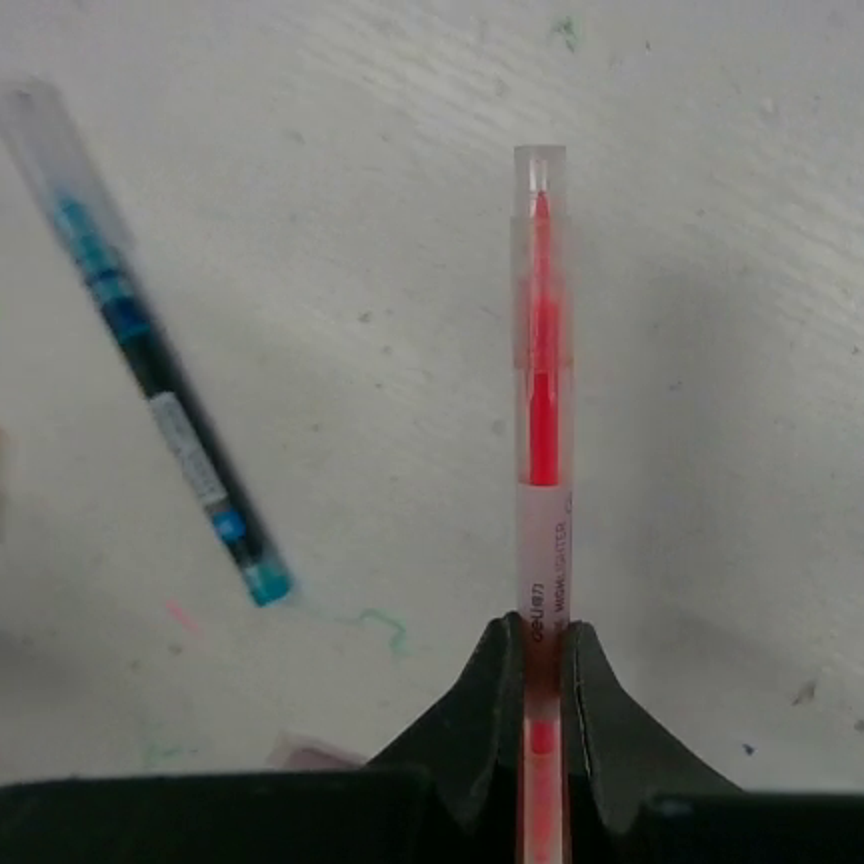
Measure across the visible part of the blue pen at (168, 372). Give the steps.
True size ≈ 14.4 cm
Edge pixels: (12, 85), (287, 591)
Size in pixels = √((287 - 12)² + (591 - 85)²) = 576 px
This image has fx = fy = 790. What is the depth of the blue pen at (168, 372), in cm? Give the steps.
Distance = focal length · true size / size in pixels = 790 · 14.4 / 576 = 19.8 cm
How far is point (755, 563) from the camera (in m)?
0.18
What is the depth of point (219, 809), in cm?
3.3
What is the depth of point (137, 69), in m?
0.19
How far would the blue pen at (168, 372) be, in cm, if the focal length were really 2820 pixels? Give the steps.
Distance = focal length · true size / size in pixels = 2820 · 14.4 / 576 = 70.5 cm
